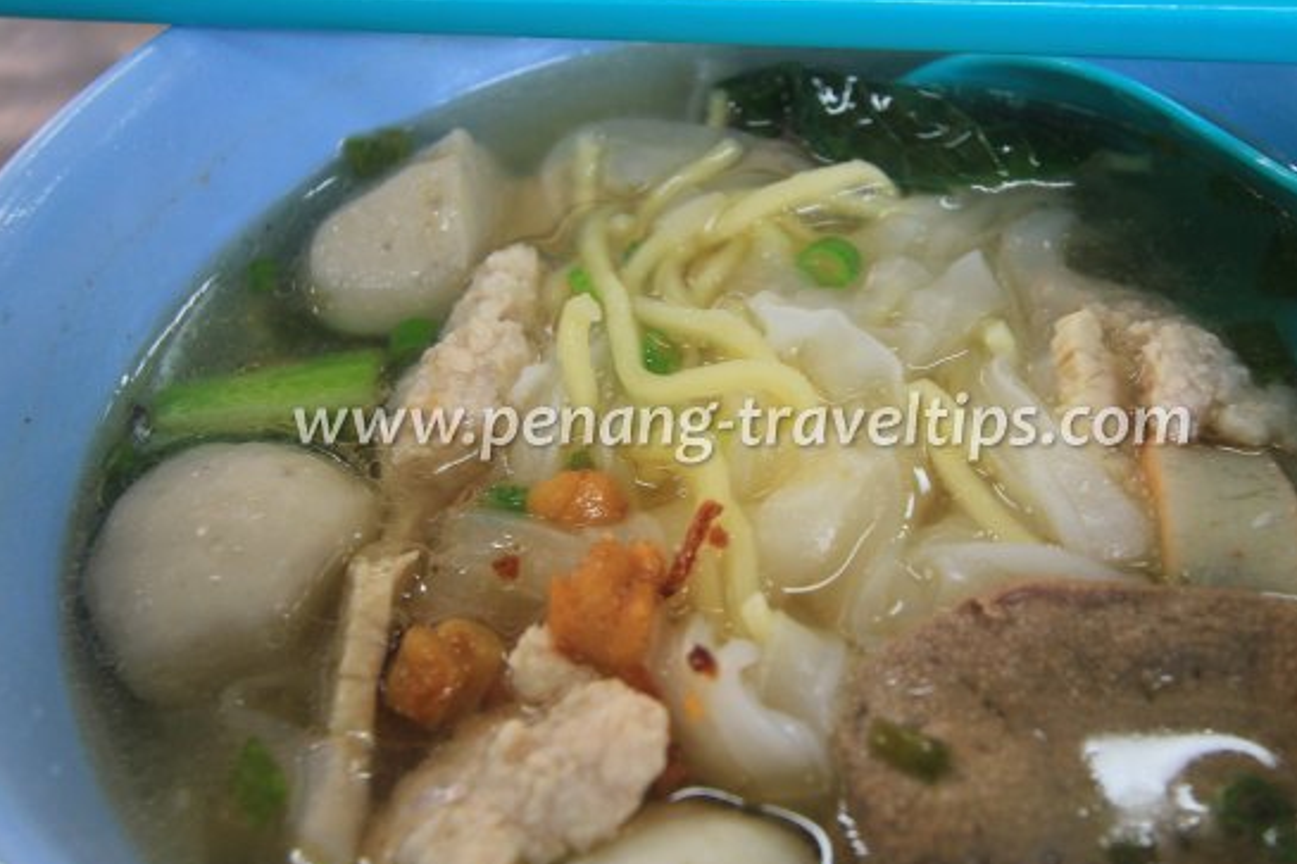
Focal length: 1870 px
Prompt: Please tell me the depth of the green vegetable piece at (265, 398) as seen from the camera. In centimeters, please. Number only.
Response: 20.1

